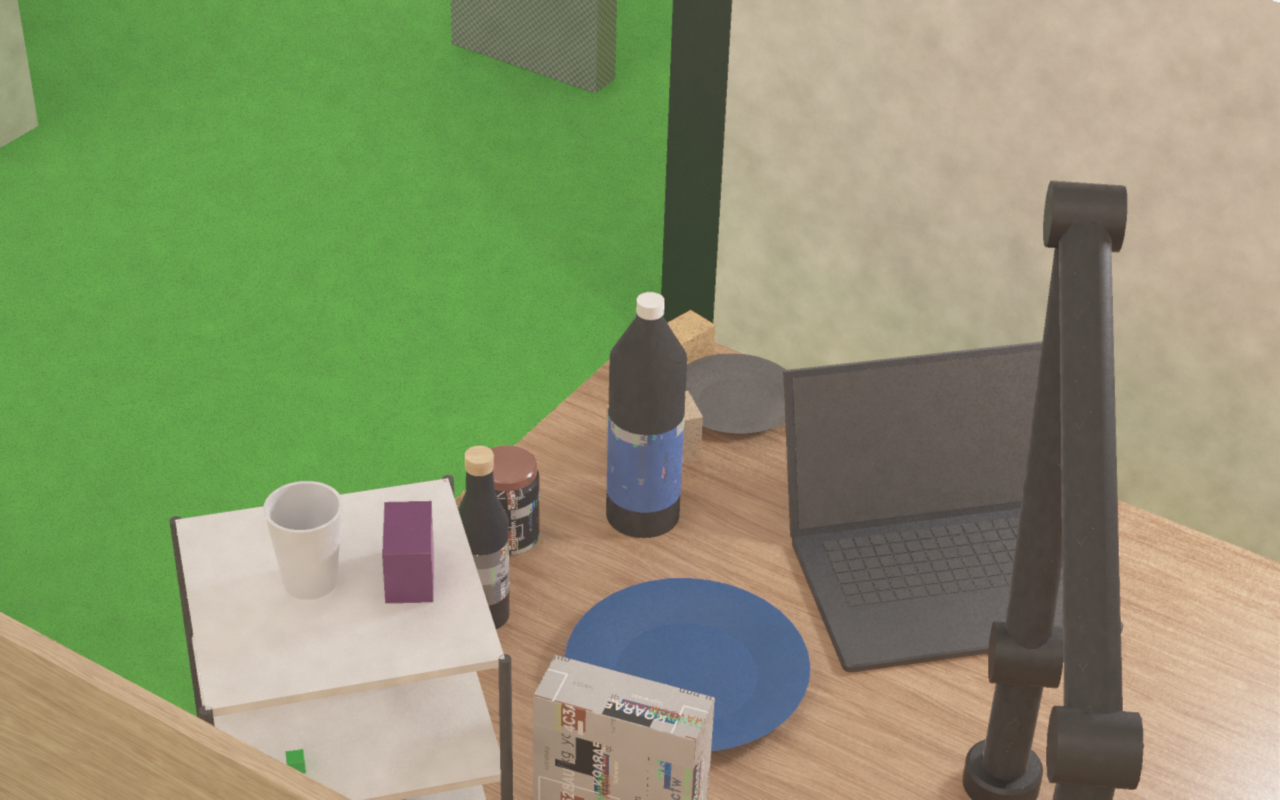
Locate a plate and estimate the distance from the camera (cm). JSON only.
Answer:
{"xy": [702, 650], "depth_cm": 238.2}

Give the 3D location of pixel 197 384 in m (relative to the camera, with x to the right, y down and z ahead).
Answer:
(-0.849, -0.030, 4.133)

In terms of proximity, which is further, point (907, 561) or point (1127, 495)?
point (1127, 495)

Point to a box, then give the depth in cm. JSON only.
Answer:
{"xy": [408, 552], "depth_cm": 194.9}

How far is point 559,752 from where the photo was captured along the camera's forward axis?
2054mm

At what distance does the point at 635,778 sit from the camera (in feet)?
6.692

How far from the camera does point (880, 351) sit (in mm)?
2945

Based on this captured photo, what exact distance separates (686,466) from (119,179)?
8.034 ft

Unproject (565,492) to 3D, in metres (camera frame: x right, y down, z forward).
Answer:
(-0.090, 0.111, 2.596)

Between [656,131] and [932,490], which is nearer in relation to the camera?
[932,490]

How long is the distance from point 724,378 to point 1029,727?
0.766 meters

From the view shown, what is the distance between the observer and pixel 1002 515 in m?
2.565

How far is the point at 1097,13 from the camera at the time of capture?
250.0 cm

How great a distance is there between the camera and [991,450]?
2.549 metres

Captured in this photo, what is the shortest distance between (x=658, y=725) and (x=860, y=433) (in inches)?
24.58

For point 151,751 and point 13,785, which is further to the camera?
point 13,785

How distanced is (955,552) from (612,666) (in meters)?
0.441

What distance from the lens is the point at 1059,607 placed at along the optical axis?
244.1 cm

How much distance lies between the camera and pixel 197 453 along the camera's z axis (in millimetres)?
3969
